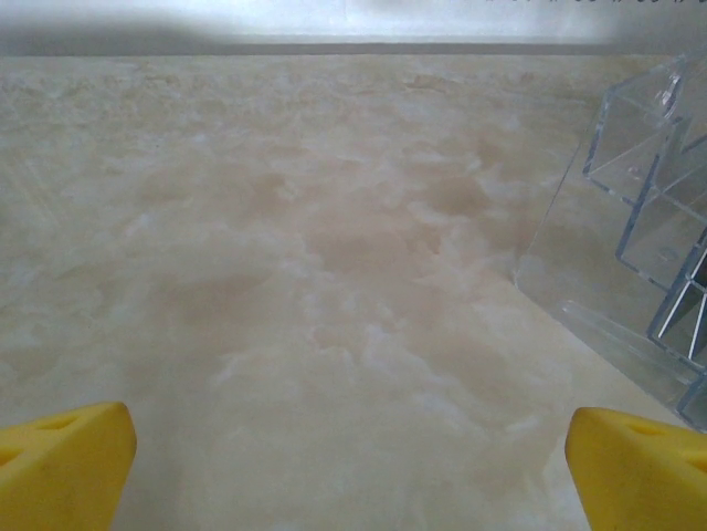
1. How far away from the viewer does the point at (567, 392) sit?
17.3 centimetres or so.
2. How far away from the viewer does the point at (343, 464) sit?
15.3 centimetres or so.
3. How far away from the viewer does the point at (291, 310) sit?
19.7 centimetres or so.
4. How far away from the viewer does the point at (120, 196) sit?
24.8 centimetres or so.
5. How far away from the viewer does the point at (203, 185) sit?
25.6 centimetres or so.
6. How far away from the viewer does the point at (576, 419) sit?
9.1 centimetres or so.
